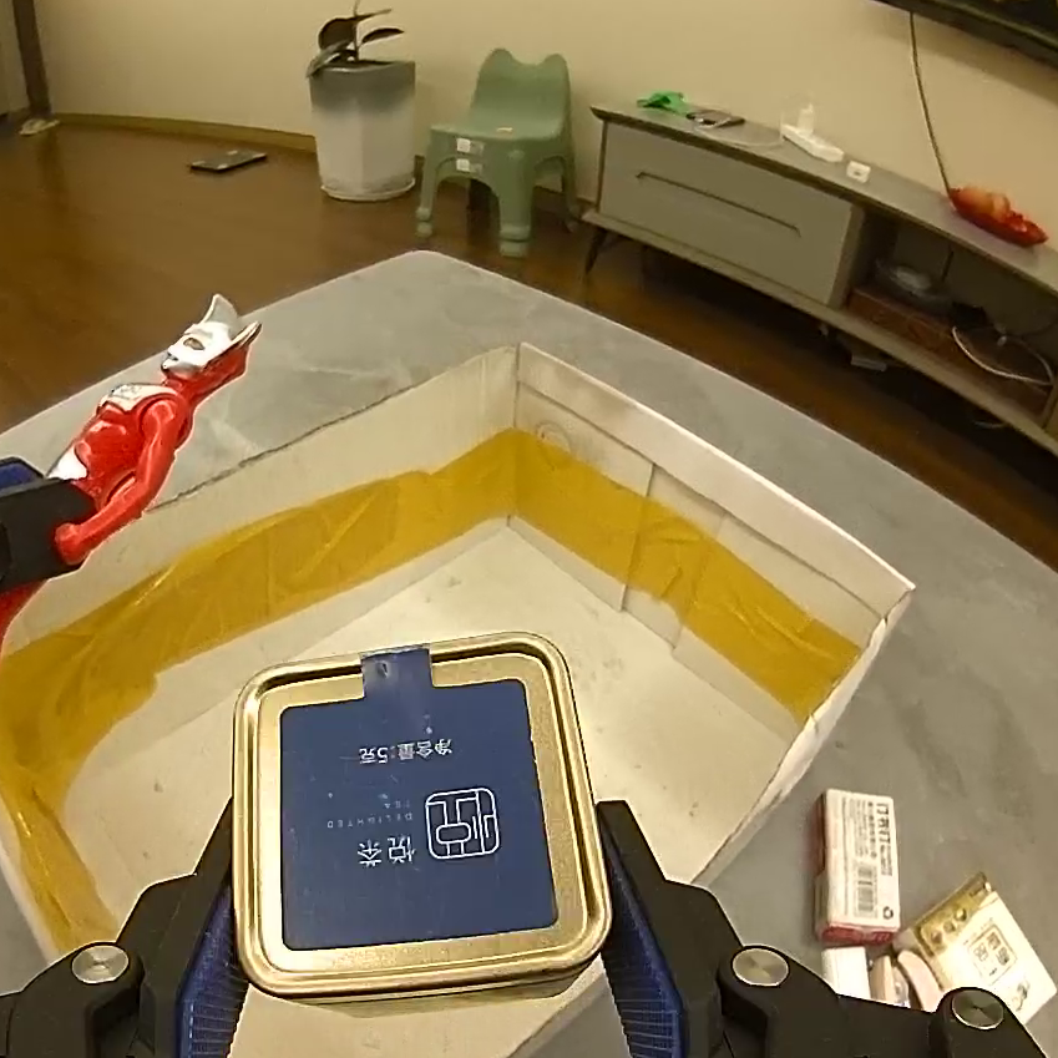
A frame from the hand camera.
Q: depth relative to the camera, the gold tea tin at 415,829 vs the box at 857,891: farther or closer?
A: Closer
Q: in the frame, does the gold tea tin at 415,829 sit left or right of the box at 857,891?
A: Left
Q: From what you can see, is the gold tea tin at 415,829 narrow enough to fit between fingers opened to 10 centimetres?
A: Yes
